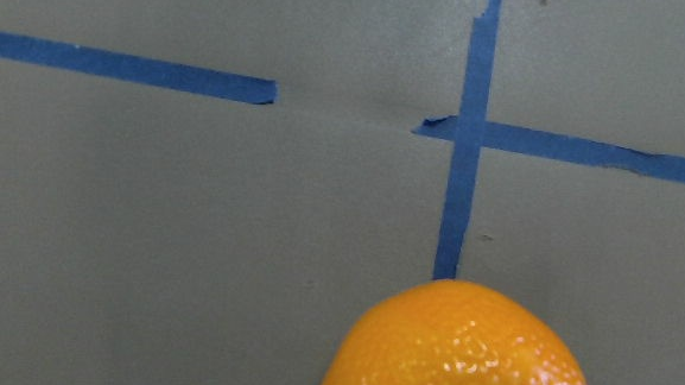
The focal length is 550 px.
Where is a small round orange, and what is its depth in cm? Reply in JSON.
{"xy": [446, 364], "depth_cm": 13.3}
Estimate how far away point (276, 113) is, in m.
0.200
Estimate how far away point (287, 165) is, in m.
0.196
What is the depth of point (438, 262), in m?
0.192
